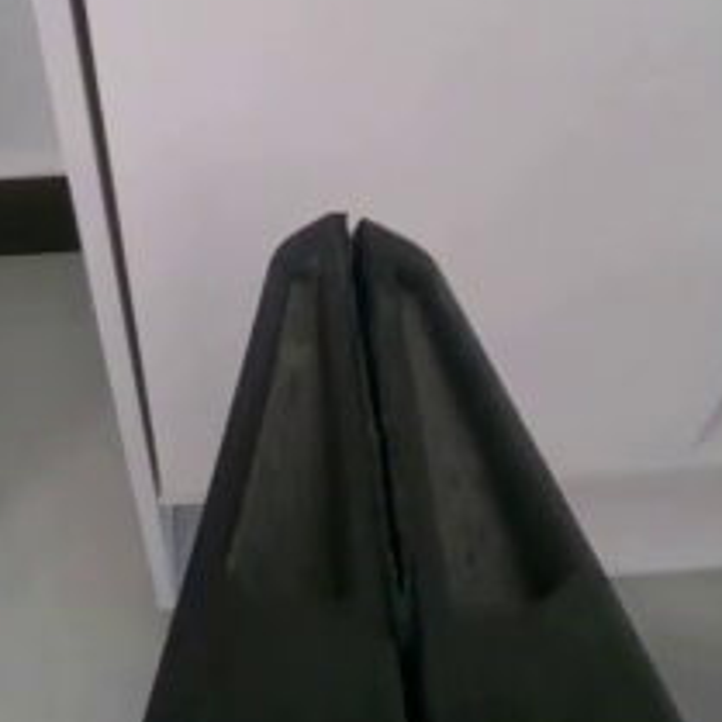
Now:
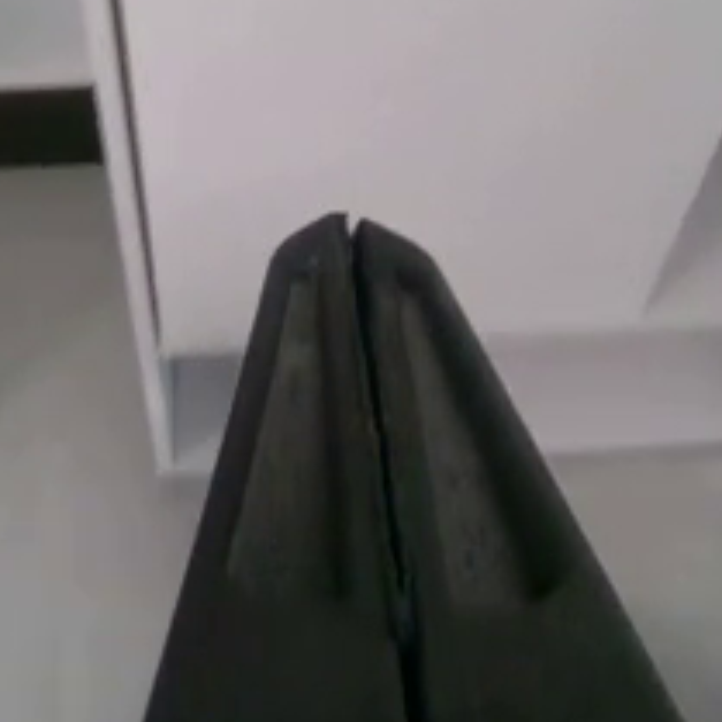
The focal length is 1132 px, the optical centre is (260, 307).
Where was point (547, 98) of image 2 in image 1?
[601, 261]
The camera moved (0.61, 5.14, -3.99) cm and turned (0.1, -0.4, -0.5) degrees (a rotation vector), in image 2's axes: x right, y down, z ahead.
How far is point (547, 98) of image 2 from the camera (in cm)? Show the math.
In image 1: (601, 261)
Lens distortion: small
Corrected for the turn = (601, 261) rotated by (-0.1, 0.4, 0.5) degrees = (610, 266)
Disparity in y = 266 - 98 = 168 px
Pixels from centre = 266 - 307 = -41 px
Depth = (focal length · move down - pixels from centre · move ahead) / disparity = (1132 · 5.14 - (-41) · (-3.99)) / 168 = (5818.48 - 163.59) / 168 = 5654.89 / 168 = 33.7 cm
